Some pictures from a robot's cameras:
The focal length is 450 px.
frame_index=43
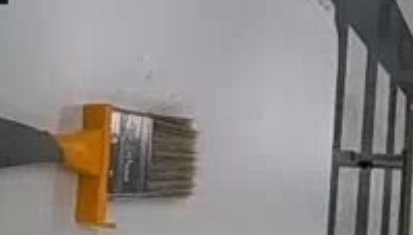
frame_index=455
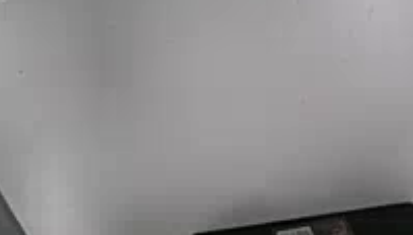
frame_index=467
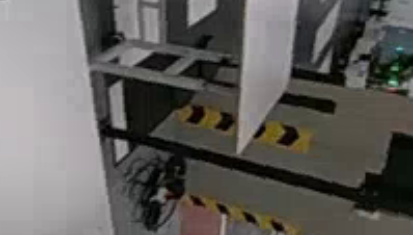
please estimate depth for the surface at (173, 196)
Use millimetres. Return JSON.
{"answer_mm": 2761}

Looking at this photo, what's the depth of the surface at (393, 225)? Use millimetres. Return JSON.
{"answer_mm": 2490}

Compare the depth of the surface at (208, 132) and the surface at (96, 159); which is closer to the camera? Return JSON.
{"answer": "surface at (96, 159)"}

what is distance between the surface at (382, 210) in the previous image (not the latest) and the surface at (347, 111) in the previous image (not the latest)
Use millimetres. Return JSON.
{"answer_mm": 265}

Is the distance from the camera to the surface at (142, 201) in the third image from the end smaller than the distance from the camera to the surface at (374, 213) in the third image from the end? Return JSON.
{"answer": true}

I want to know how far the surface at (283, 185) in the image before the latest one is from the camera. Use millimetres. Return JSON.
{"answer_mm": 544}

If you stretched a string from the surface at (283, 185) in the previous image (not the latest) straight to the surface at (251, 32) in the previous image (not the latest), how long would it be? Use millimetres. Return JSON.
{"answer_mm": 260}

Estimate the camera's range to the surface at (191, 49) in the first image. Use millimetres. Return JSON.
{"answer_mm": 318}

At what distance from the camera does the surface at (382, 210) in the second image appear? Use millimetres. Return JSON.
{"answer_mm": 644}

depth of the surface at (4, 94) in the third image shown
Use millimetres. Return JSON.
{"answer_mm": 467}

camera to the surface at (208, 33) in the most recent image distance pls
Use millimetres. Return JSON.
{"answer_mm": 2906}

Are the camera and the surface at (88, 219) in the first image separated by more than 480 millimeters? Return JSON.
{"answer": false}

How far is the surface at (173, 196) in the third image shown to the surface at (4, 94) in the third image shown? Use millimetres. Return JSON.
{"answer_mm": 2351}

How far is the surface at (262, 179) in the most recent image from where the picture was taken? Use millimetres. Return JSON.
{"answer_mm": 2724}

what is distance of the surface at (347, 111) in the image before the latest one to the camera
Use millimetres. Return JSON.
{"answer_mm": 447}

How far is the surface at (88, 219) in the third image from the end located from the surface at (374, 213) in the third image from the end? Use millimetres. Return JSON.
{"answer_mm": 4162}

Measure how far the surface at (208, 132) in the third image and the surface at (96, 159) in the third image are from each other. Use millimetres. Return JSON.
{"answer_mm": 2038}

